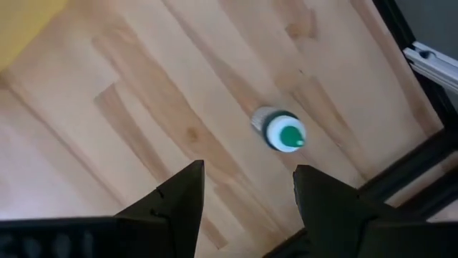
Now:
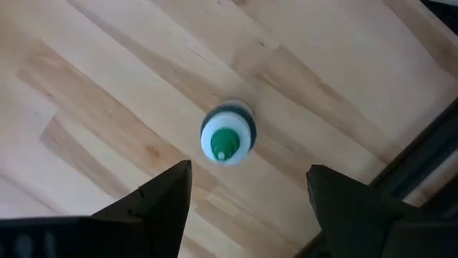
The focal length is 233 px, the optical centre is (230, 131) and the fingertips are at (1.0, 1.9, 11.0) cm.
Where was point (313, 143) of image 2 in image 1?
[319, 154]
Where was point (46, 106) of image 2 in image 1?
[108, 72]
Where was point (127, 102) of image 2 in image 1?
[182, 88]
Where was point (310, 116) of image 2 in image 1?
[322, 133]
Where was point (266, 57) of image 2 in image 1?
[301, 82]
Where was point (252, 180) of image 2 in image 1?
[266, 173]
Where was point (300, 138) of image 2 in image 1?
[310, 148]
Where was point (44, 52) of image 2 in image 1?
[123, 27]
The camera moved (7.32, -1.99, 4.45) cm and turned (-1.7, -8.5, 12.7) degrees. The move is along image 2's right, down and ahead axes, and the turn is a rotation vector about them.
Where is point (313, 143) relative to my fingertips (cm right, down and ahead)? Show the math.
Same point in image 1: (319, 154)
Lens distortion: small
With the camera's turn undone = (319, 154) rotated by (1.7, 8.5, -12.7) degrees = (363, 123)
Parallax in x = 363 - 313 = 50 px
Pixels from centre = 363 - 230 = 133 px
Depth = (focal length * move right - pixels from centre * move ahead) / parallax = (233 * 7.32 - 133 * 4.45) / 50 = (1705.56 - 591.85) / 50 = 1113.71 / 50 = 22.3 cm
Right of the camera = (x - centre x) * depth / focal length = (313 - 230) * 22.3 / 233 = 7.9 cm
Down from the camera = (y - centre y) * depth / focal length = (143 - 131) * 22.3 / 233 = 1.1 cm
From the fingertips = (right, down, depth) - fingertips = (7.9, 1.1, 22.3) - (1.0, 1.9, 11.0) = (6.9, -0.8, 11.3) cm
Would closing now pinch that exact spot? no
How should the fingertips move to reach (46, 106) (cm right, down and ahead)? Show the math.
Same point in image 1: (108, 72)
Lens distortion: small
With the camera's turn undone = (108, 72) rotated by (1.7, 8.5, -12.7) degrees = (138, 92)
Parallax in x = 138 - 46 = 92 px
Pixels from centre = 138 - 230 = -92 px
Depth = (focal length * move right - pixels from centre * move ahead) / parallax = (233 * 7.32 - (-92) * 4.45) / 92 = (1705.56 - (-409.4)) / 92 = 2114.96 / 92 = 23.0 cm
Right of the camera ≈ -18.5 cm
Down from the camera ≈ -2.5 cm
From the fingertips = (right, down, depth) - fingertips = (-18.5, -2.5, 23.0) - (1.0, 1.9, 11.0) = (-19.5, -4.4, 12.0) cm
Would closing now pinch that exact spot? no
